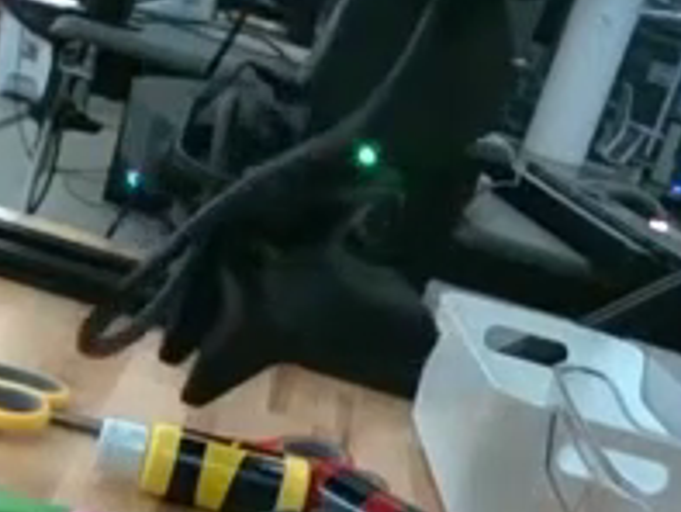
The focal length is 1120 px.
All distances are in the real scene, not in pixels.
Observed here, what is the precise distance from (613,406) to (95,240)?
381 millimetres

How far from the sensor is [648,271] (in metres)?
1.01

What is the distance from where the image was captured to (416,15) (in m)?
0.38

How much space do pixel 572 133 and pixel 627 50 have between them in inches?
18.47

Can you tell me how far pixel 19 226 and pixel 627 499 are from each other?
458mm

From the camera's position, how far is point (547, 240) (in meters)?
1.15

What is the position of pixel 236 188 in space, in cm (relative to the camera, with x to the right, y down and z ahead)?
(-4.2, -2.6, 44.4)

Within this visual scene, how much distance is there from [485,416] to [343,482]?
0.09 meters

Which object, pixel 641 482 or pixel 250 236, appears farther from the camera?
pixel 641 482

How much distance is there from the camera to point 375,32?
38.9 centimetres

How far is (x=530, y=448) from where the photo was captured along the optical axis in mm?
553

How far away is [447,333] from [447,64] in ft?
1.05

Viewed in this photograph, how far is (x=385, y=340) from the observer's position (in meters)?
0.42

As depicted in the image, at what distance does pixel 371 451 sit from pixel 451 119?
0.29 metres

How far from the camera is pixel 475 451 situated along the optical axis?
567 mm

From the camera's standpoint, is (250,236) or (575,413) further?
(575,413)

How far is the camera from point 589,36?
441.0 cm

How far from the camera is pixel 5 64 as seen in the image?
4736 millimetres

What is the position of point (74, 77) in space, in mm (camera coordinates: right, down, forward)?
(-268, -177, 1118)

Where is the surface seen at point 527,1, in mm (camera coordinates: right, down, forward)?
(62, -85, 400)
